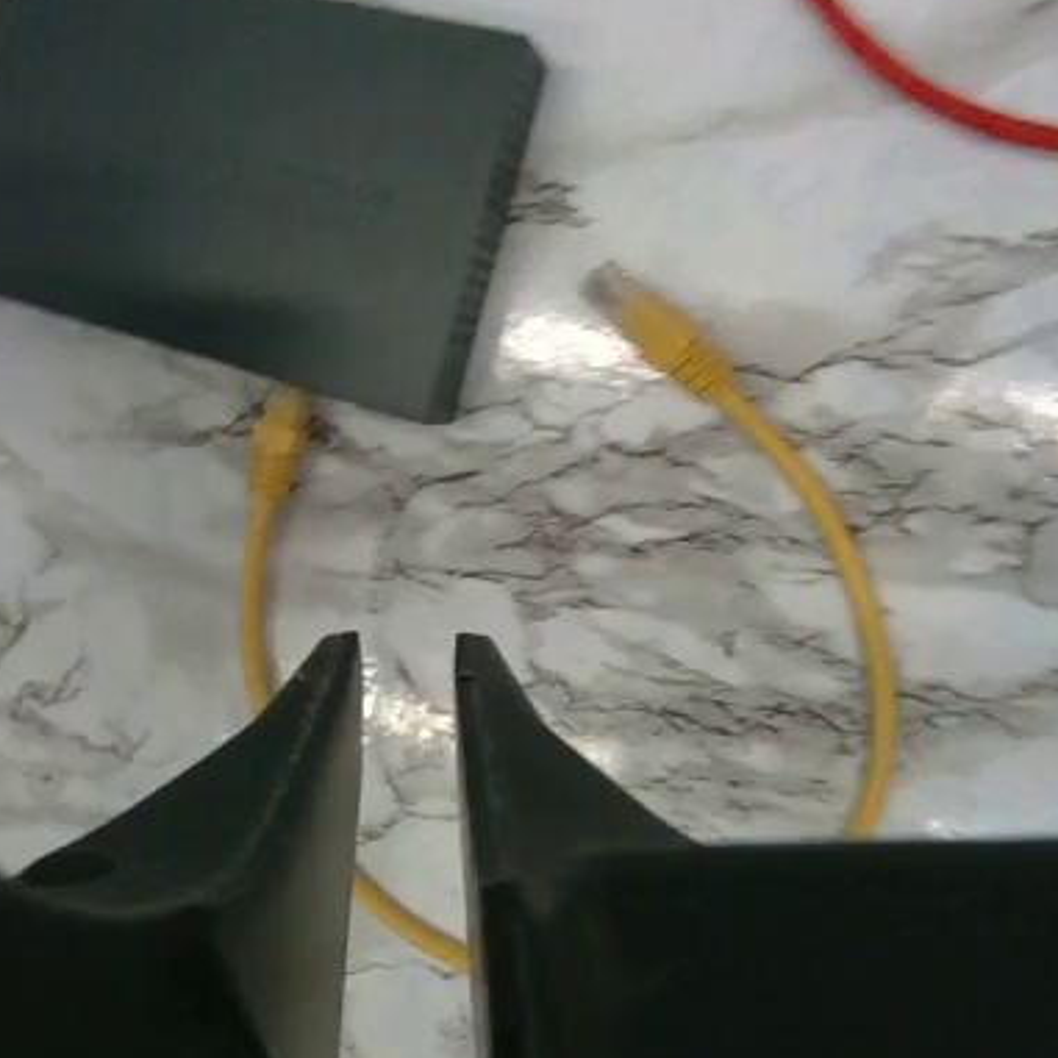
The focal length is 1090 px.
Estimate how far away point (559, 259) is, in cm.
29.2
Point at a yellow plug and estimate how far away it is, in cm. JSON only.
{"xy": [670, 340], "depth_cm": 27.9}
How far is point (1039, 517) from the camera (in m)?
0.26
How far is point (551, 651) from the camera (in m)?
0.30
